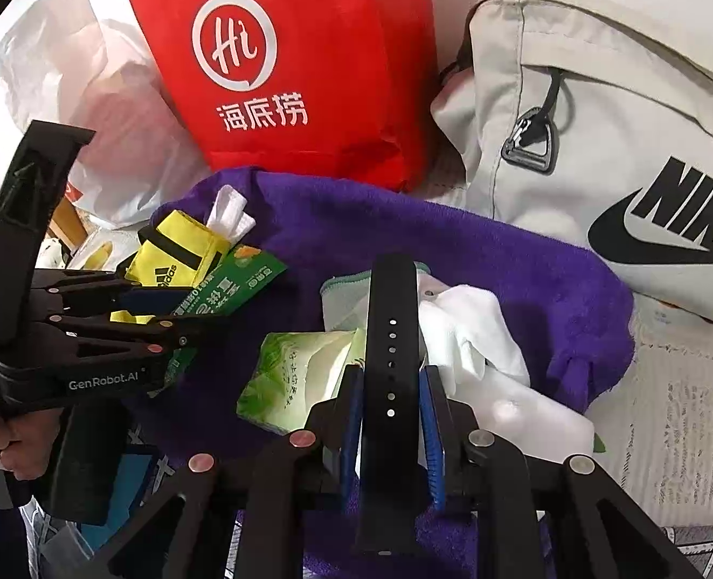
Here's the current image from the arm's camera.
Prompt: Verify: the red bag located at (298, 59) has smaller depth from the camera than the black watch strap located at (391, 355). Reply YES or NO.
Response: NO

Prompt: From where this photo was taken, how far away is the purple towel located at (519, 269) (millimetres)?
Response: 182 mm

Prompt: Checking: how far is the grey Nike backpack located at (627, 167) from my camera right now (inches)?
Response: 4.9 in

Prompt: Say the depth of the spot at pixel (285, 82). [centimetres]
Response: 19.9 cm

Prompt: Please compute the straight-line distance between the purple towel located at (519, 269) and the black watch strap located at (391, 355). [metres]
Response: 0.108 m

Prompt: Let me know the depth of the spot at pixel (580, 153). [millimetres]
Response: 140 mm

